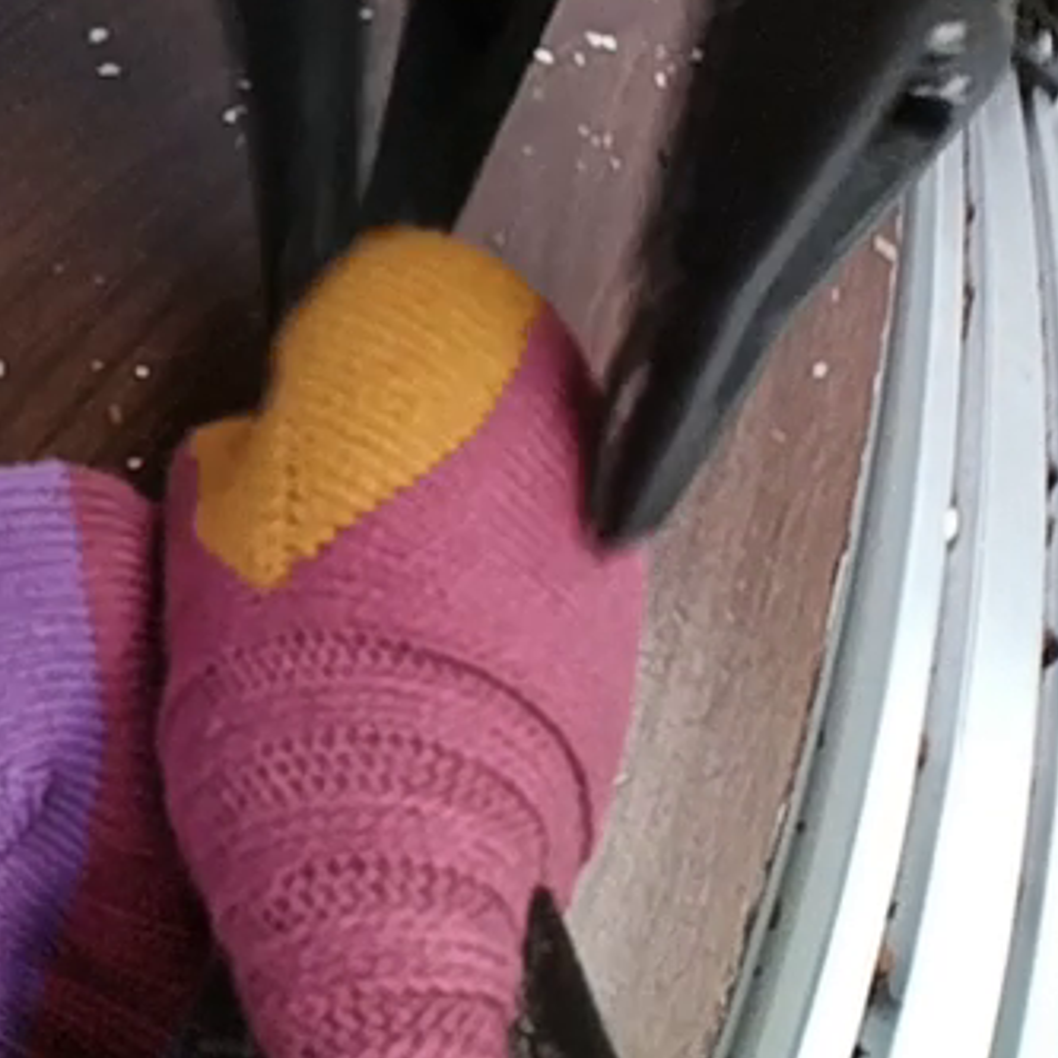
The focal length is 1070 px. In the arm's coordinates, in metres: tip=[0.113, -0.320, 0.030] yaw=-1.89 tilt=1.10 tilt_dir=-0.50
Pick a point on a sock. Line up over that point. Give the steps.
Sock: pixel (401, 630)
Where the gripper would land: (387, 935)
Offset right in the picture ≈ -0.007 m
Offset up in the picture ≈ 0.022 m
Picture right, in the arm's axes = (cos(yaw), sin(yaw)) = (cos(-1.89), sin(-1.89)) = (-0.314, -0.949)
Picture up, in the arm's axes = (-sin(yaw), cos(yaw)) = (0.949, -0.314)
Move = offset right · picture right + offset up · picture up = -0.007 · (-0.314, -0.949) + 0.022 · (0.949, -0.314) = (0.023, 0.000) m
New position = tip + move = (0.113, -0.320) + (0.023, 0.000) = (0.136, -0.320) m
Length of the move = √(0.023² + 0.000²) = 0.023 m
Lined up before moving (within 0.02 m)? 0.023 ≥ 0.02, so no
